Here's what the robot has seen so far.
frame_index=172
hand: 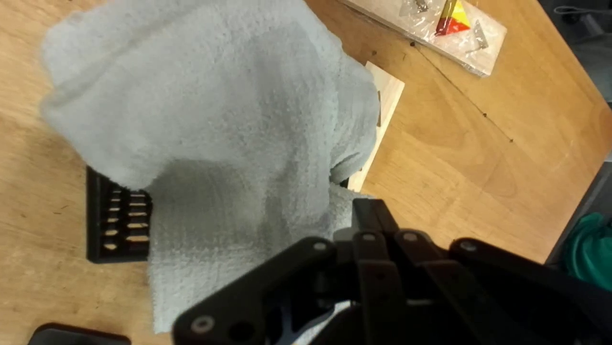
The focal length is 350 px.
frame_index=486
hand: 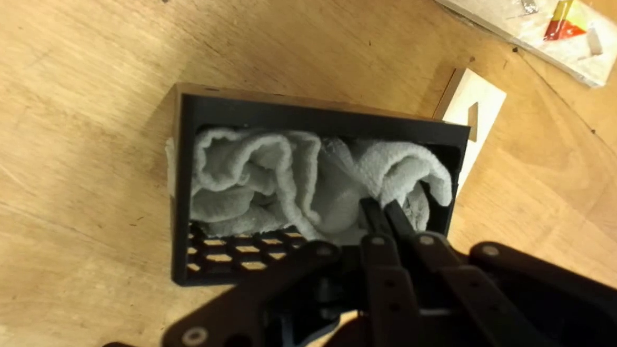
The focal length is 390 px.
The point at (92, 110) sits 24.9 cm from the camera.
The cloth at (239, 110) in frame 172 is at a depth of 16.3 cm.
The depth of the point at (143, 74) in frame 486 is 25.3 cm.
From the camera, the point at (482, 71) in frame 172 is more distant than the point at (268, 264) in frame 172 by 28.3 cm.
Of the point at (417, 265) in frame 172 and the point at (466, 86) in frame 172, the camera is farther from the point at (466, 86) in frame 172.
